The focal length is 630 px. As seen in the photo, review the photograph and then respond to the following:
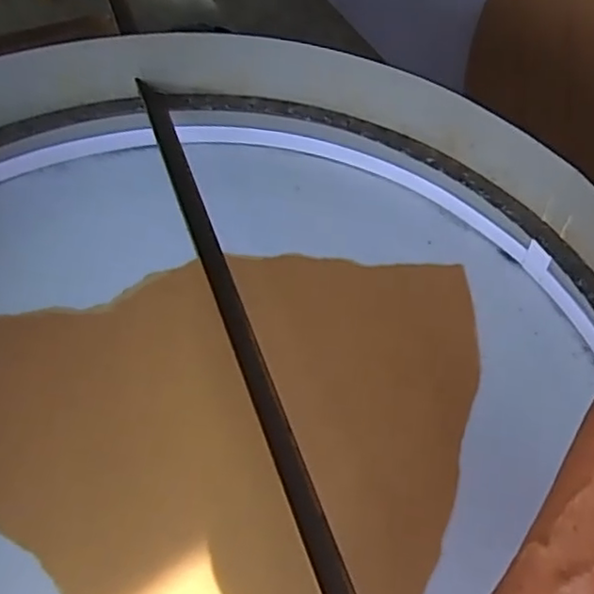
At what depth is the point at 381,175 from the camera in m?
0.73

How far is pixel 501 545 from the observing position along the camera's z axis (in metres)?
0.51

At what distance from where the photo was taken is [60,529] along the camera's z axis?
21.85 inches

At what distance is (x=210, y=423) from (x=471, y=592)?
0.27 m

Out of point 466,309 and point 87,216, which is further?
point 87,216

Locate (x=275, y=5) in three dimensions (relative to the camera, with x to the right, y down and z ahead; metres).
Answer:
(-0.068, -0.921, 1.937)

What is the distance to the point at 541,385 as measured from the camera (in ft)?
1.90

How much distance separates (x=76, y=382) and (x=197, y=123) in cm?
33.9

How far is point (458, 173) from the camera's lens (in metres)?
0.64

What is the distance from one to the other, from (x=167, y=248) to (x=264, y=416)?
1.221ft

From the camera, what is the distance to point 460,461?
1.807 ft

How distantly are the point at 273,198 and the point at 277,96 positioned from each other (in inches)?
5.43

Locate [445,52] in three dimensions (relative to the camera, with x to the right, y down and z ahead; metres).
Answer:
(0.441, -0.725, 1.810)

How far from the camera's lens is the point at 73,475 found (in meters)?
0.58

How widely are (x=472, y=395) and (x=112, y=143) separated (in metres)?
0.51

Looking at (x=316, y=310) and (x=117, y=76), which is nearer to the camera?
(x=316, y=310)

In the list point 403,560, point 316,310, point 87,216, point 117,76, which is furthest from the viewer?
point 87,216

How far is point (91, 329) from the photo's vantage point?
63.8 cm

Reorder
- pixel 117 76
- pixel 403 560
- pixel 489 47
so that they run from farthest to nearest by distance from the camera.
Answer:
pixel 489 47
pixel 117 76
pixel 403 560

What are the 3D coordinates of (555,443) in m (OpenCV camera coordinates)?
(0.230, 0.130, 0.553)

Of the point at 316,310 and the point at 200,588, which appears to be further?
the point at 316,310

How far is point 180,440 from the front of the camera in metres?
0.59

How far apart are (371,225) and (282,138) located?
0.498 feet
